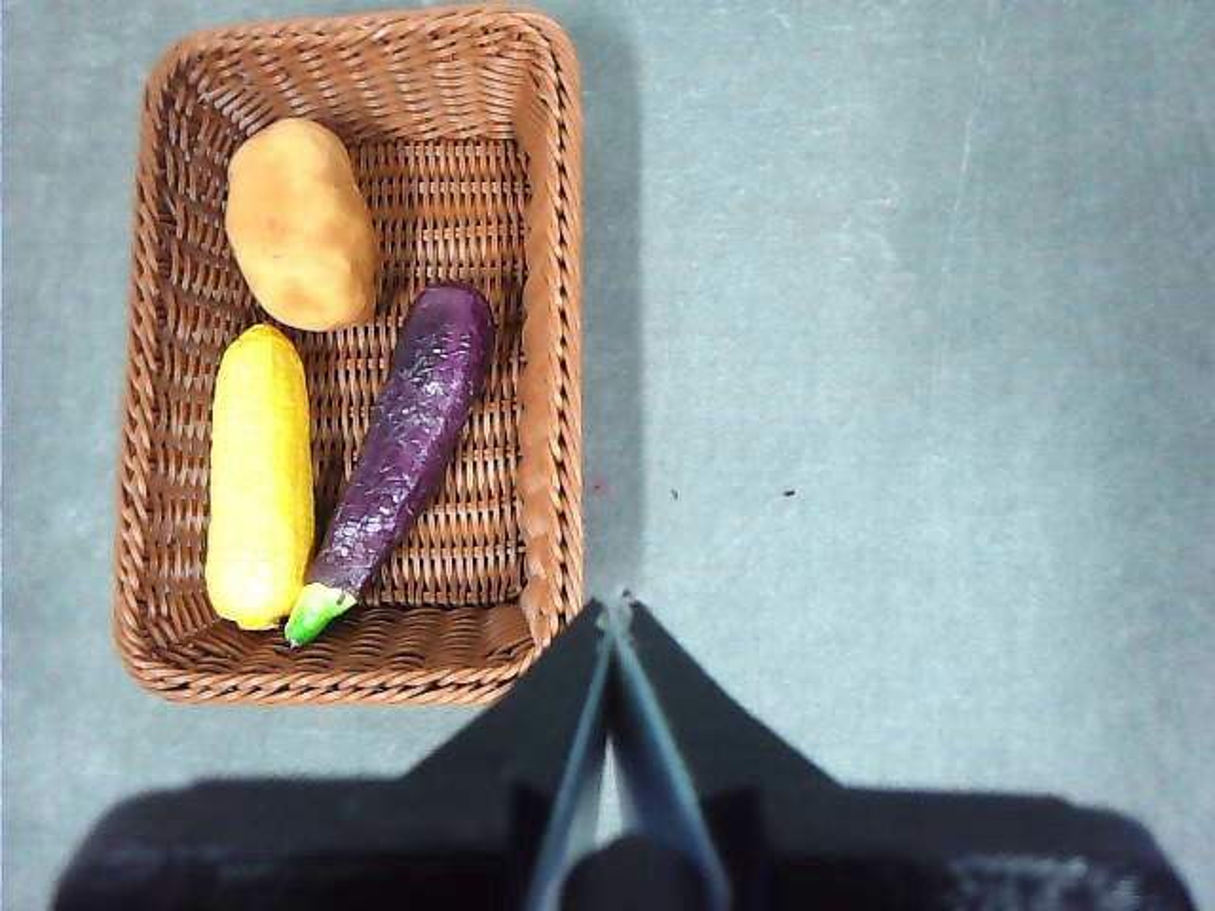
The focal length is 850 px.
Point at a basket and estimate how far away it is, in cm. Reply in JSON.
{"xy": [553, 342], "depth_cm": 34.9}
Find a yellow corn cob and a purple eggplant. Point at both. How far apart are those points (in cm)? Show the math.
Yellow corn cob: pixel (259, 471), depth ≈ 36.1 cm
Purple eggplant: pixel (399, 446), depth ≈ 36.1 cm
Gap in the image plane ≈ 5.9 cm
Depth gap = 36.1 − 36.1 = 0.0 cm
Total distance = √(gap in the image plane² + depth gap²) = √(5.9² + 0.0²) = 5.9 cm
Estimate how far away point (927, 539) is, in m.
0.389
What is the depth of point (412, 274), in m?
0.409
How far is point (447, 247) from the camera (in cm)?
41.2
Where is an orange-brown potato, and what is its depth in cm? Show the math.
Pixel: (300, 223)
Opposite edges: (273, 123), (325, 329)
Size in the image = √((325 − 273)² + (329 − 123)²) = 212 px
Actual size ≈ 8.7 cm
Depth = focal length × actual size ÷ size in the image = 850 × 8.7 ÷ 212 = 34.9 cm
